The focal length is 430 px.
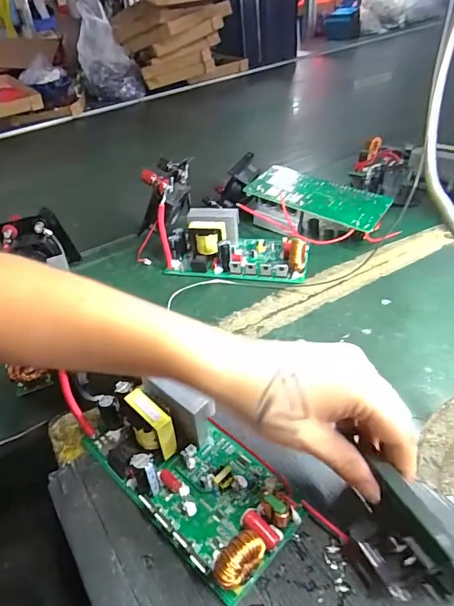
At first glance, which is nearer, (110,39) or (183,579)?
(183,579)

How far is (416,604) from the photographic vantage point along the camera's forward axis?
11.28 inches

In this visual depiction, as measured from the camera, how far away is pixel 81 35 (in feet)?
4.287

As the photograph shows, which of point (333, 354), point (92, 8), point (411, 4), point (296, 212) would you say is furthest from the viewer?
point (411, 4)

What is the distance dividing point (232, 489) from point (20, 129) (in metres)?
1.262

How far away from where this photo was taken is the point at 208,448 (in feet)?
1.217

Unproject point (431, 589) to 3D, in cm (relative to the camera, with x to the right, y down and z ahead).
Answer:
(13.3, 18.9, 29.2)

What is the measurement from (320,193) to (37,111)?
994 millimetres

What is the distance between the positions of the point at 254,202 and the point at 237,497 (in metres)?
0.421

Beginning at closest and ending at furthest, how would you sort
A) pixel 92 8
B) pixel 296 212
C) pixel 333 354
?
1. pixel 333 354
2. pixel 296 212
3. pixel 92 8

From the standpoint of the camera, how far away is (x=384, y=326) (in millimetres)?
481

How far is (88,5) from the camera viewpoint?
1.302 m

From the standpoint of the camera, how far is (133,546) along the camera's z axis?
315mm

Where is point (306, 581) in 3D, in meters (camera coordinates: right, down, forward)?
(0.054, 0.192, 0.297)

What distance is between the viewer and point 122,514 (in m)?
0.333

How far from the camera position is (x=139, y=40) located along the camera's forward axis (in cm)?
129.5

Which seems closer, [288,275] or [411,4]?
[288,275]

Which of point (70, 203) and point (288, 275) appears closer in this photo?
point (288, 275)

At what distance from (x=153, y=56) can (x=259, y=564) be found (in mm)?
1406

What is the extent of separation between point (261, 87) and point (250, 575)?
1.399 m

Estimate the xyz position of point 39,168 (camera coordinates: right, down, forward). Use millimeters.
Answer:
(-572, -409, 1264)

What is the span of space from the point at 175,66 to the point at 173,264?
98.6 centimetres

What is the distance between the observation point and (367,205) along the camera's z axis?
2.025ft
